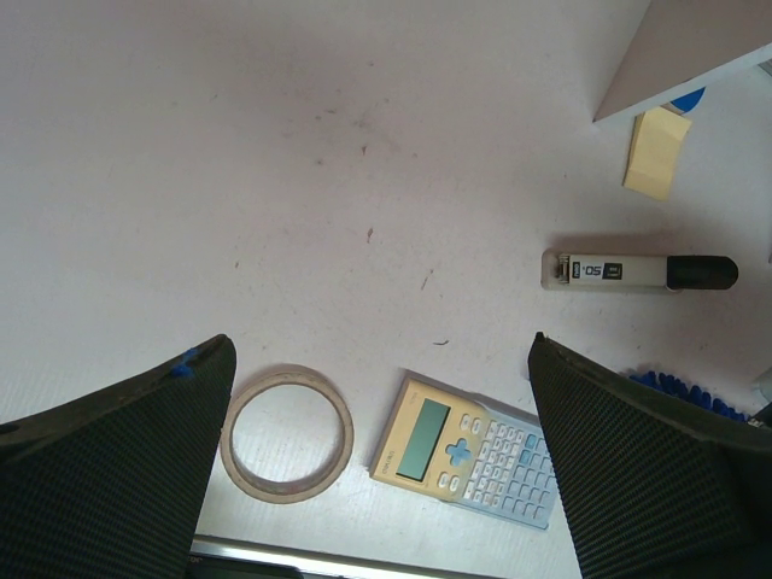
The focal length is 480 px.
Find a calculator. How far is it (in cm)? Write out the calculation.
Location: (451, 449)
Endpoints: (456, 504), (488, 404)
Apparent size = √((488 - 456)² + (504 - 404)²) = 105 px
Real size ≈ 8.0 cm
Distance = focal length · real size / apparent size = 480 · 8.0 / 105 = 36.6 cm
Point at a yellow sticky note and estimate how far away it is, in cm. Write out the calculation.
Location: (660, 129)
Endpoints: (641, 191), (667, 110)
Apparent size = √((667 - 641)² + (191 - 110)²) = 85 px
Real size ≈ 7.4 cm
Distance = focal length · real size / apparent size = 480 · 7.4 / 85 = 41.8 cm
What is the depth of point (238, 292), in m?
0.327
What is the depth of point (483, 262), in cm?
38.0
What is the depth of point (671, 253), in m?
0.435
